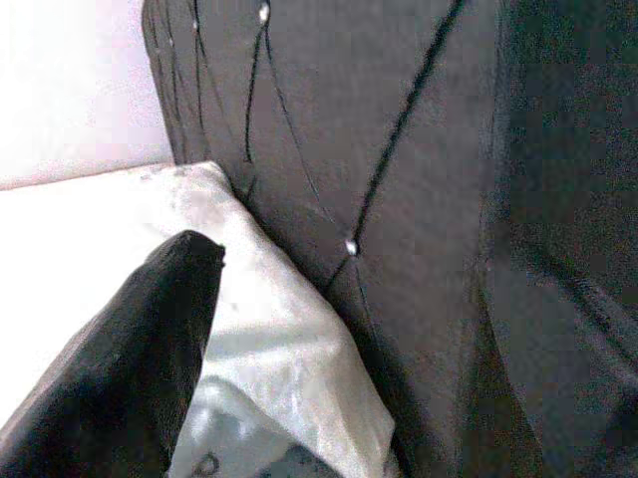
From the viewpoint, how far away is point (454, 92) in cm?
17.6

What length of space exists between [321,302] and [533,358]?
8.17 inches

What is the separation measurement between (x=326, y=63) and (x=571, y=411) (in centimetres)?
24.8

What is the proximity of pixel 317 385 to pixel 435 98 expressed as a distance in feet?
0.55

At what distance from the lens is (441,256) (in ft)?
0.71

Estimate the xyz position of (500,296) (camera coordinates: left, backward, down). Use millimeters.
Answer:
(-42, -93, 14)

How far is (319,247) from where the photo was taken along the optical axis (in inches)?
14.26

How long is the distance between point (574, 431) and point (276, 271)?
24.0 cm

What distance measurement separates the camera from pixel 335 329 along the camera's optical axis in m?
0.26

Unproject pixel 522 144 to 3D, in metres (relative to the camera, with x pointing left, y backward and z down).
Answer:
(-0.083, -0.166, -0.036)

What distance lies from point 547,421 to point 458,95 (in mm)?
137

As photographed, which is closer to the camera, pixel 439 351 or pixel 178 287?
pixel 178 287

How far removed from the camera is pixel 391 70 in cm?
20.9

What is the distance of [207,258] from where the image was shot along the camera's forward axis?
3.68 inches

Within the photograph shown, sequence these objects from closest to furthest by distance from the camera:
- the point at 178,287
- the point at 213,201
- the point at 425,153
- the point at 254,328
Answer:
the point at 178,287 < the point at 425,153 < the point at 254,328 < the point at 213,201

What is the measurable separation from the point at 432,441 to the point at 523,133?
0.22m

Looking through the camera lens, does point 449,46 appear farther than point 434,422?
No

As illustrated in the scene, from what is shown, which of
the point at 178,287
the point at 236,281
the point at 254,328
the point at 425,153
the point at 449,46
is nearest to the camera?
the point at 178,287

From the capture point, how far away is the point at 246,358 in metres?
0.23

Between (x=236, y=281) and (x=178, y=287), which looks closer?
(x=178, y=287)

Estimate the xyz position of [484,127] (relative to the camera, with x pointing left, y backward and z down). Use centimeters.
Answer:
(-6.9, -16.9, -4.4)

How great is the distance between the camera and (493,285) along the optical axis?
0.10 meters

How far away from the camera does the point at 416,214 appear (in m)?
0.23
